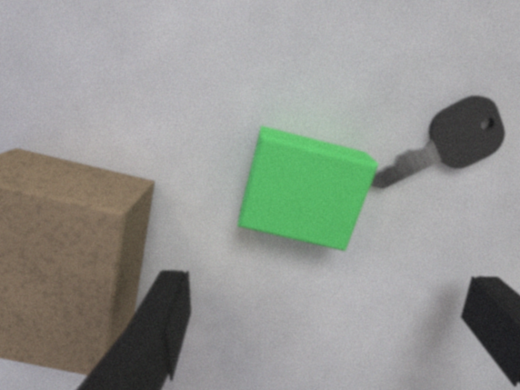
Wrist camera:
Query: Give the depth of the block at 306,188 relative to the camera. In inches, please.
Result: 4.1 in.
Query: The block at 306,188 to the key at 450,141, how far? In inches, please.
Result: 1.9 in.
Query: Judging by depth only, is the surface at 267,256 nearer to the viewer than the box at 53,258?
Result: No.
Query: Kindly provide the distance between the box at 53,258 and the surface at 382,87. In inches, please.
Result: 4.3 in.
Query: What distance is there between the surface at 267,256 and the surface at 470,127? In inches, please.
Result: 3.1 in.
